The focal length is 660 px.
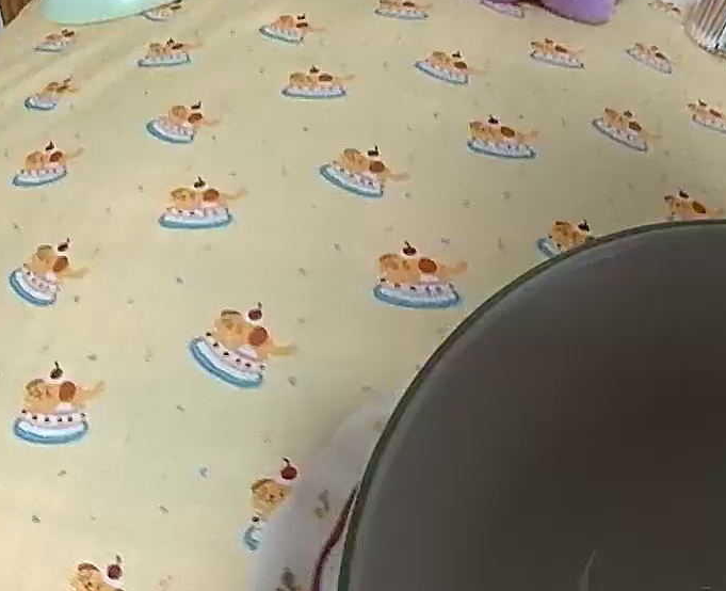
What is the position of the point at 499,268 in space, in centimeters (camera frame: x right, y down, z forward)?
(6.1, -1.3, 29.6)

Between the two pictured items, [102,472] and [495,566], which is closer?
[495,566]

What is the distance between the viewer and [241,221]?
1.023 feet

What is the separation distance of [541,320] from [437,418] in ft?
0.07

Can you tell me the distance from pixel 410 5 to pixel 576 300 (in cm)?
42.6

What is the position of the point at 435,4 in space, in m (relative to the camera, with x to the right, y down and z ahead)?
(0.039, -0.221, 0.461)

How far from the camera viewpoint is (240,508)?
8.81 inches

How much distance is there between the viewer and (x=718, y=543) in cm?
10.3

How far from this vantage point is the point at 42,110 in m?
0.38

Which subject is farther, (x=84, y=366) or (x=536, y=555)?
(x=84, y=366)

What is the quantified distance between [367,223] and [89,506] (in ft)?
0.57

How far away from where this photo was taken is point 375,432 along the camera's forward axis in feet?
0.65

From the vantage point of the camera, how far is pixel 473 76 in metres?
0.40

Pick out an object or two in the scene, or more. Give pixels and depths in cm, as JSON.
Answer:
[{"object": "bowls", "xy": [643, 457], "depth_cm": 10.3}]

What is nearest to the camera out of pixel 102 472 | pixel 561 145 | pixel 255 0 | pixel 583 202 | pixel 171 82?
pixel 102 472

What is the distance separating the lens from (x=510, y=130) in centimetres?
36.3

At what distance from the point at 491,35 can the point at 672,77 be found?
0.13 m

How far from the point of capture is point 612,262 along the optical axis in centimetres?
9.0
